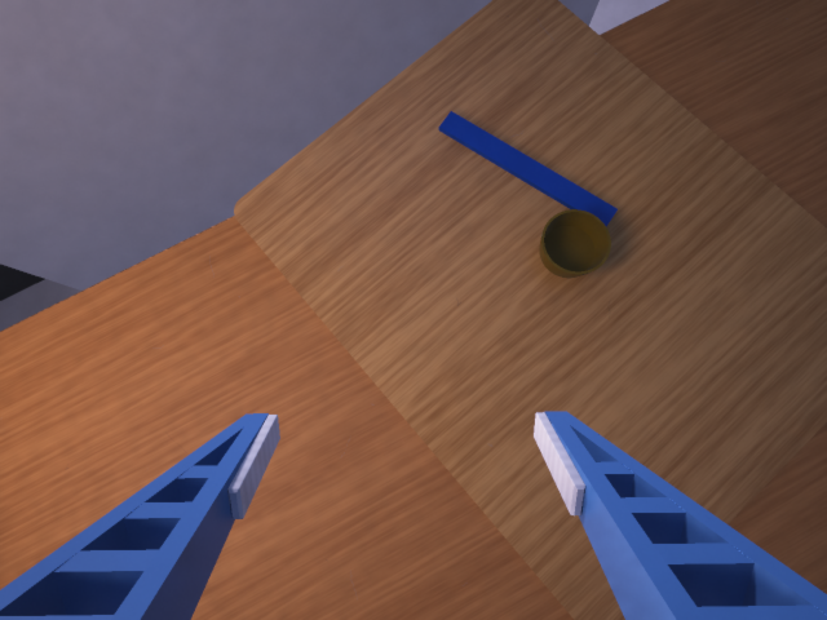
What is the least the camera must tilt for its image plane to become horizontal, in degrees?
12

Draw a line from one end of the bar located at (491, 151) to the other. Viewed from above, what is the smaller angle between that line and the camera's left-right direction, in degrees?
35

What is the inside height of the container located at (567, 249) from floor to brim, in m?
0.019

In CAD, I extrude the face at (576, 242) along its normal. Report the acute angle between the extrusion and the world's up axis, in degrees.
0

